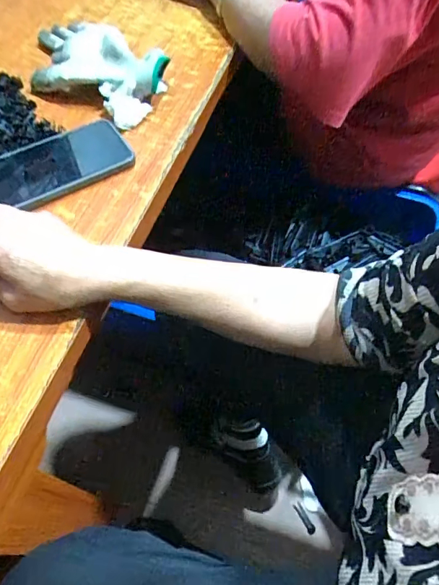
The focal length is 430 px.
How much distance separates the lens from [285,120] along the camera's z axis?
58.4 centimetres

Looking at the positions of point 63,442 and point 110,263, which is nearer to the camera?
point 110,263

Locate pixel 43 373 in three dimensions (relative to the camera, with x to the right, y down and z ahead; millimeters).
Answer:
(-139, 64, 343)

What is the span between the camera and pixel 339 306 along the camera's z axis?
0.359m

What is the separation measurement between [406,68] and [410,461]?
0.533 meters

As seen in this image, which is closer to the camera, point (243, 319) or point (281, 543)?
point (243, 319)

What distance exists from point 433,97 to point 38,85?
0.563 m

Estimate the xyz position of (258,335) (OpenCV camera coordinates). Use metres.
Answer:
(0.034, 0.038, 0.387)

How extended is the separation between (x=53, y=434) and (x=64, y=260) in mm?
658

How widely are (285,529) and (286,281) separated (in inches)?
25.30

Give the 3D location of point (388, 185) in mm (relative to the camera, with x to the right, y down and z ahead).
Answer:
(329, -208, 844)

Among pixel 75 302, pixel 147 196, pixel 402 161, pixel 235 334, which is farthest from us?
pixel 402 161

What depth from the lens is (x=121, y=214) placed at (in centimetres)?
43.9

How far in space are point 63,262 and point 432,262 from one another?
0.912 ft

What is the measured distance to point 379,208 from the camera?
870 mm

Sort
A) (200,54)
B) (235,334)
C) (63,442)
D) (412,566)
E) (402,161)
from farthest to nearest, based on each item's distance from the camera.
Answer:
(63,442)
(402,161)
(200,54)
(235,334)
(412,566)

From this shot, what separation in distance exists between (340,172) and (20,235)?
56.8cm

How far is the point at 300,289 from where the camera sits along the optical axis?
38.9cm

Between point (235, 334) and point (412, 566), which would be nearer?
point (412, 566)

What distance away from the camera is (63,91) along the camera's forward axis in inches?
20.45

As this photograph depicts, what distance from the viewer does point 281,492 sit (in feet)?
2.792

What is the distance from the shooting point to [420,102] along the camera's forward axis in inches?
25.97

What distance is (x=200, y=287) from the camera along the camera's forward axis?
37.0 centimetres
